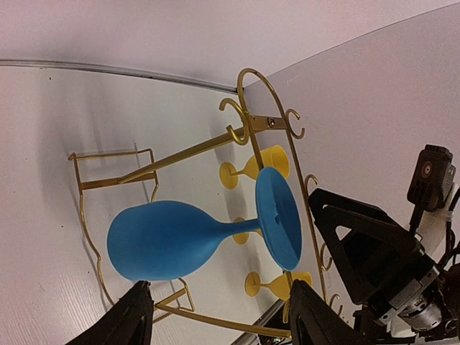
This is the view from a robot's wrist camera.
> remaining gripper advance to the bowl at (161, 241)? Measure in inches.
3.3in
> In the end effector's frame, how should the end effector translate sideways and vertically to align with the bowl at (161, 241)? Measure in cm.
left by 5.1cm; down by 4.8cm
